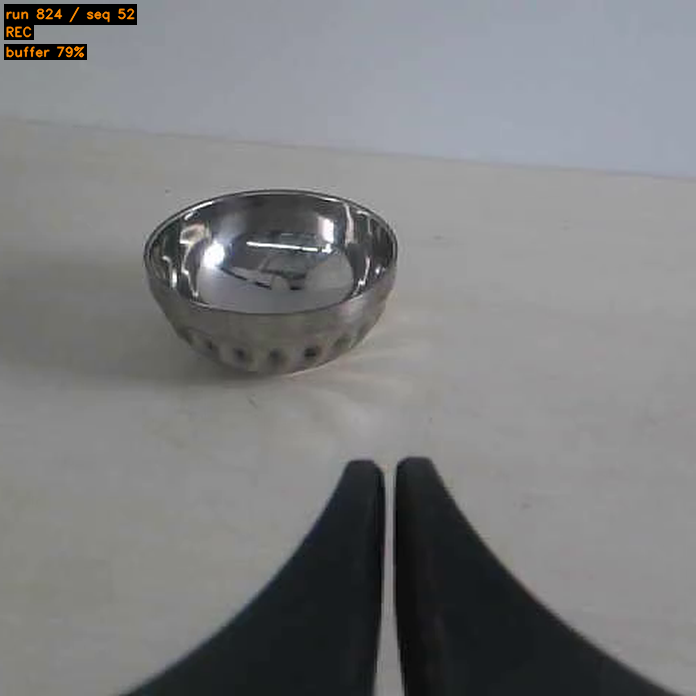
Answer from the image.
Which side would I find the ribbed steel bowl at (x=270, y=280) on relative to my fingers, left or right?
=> left
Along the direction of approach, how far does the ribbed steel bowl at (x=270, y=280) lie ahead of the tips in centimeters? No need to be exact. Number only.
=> 31
